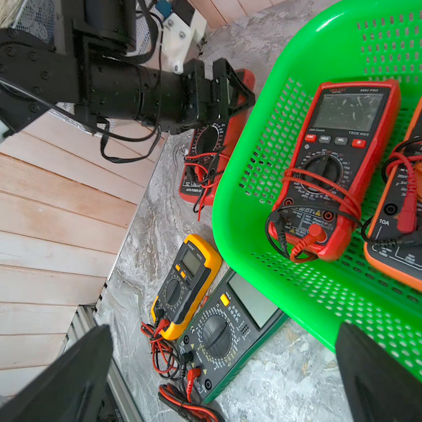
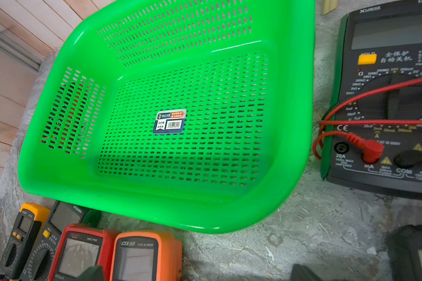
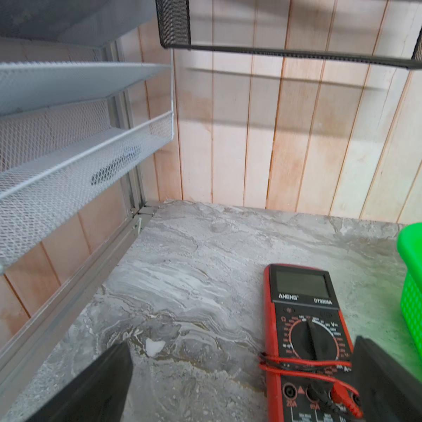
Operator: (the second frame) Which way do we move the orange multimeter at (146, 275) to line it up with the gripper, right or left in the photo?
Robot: right
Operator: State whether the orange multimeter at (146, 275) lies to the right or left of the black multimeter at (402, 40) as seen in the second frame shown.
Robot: left
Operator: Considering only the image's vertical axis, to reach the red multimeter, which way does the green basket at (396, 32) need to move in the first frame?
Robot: down
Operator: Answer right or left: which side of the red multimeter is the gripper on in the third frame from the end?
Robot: left
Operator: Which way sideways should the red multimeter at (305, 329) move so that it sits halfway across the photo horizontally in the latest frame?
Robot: left
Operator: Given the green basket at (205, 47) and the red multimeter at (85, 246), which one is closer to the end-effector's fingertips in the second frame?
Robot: the red multimeter
